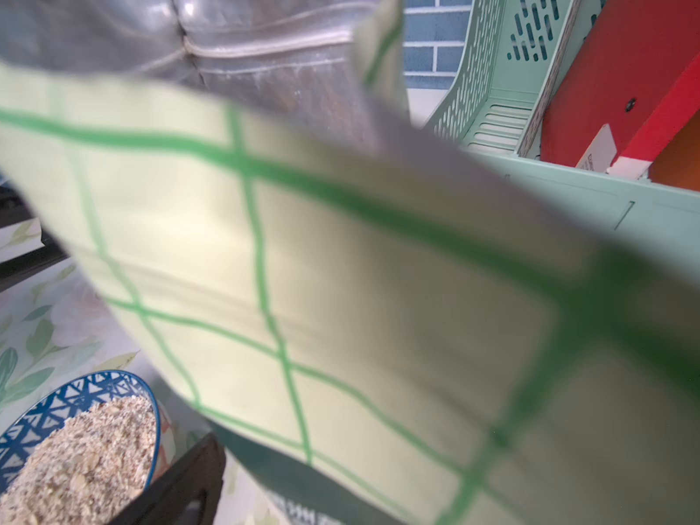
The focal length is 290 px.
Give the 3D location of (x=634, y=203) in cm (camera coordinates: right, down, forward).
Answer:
(19.5, -3.8, 19.5)

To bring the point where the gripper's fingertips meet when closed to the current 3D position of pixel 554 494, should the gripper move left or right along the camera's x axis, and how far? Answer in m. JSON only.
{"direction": "right", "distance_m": 0.047}

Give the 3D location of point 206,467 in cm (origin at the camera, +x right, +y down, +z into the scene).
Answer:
(-3.9, 5.3, 8.1)

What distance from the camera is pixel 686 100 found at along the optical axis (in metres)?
0.156

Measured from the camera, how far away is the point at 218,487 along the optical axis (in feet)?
0.288

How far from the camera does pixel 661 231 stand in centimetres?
19.5

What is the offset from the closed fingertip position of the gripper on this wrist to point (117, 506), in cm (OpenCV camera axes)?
(-13.5, 7.4, 7.3)

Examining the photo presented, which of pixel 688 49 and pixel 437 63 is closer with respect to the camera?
pixel 688 49

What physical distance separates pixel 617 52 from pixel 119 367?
0.503 metres

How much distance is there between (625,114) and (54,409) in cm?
42.9

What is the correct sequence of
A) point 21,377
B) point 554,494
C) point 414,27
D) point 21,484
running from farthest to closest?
1. point 414,27
2. point 21,377
3. point 21,484
4. point 554,494

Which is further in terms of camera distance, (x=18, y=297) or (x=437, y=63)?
(x=437, y=63)

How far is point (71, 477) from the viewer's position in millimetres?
182

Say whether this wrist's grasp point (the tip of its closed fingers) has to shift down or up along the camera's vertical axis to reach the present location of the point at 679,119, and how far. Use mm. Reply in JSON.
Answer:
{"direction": "up", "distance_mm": 130}

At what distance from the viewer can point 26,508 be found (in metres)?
0.172

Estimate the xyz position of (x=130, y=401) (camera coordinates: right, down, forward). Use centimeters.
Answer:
(-15.5, 9.2, 21.2)

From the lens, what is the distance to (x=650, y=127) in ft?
0.558

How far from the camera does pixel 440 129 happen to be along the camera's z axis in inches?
11.90

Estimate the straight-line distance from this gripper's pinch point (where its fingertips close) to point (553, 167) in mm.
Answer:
224

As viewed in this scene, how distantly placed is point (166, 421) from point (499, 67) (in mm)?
524

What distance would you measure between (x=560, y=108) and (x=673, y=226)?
0.206 meters

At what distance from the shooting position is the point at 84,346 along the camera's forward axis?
1.003 ft

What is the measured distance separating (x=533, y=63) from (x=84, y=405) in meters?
0.576

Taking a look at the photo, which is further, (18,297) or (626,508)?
(18,297)

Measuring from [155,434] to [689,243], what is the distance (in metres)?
0.369

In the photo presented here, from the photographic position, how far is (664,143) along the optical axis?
0.173 m

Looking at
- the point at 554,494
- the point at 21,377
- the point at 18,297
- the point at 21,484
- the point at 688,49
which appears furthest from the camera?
the point at 18,297
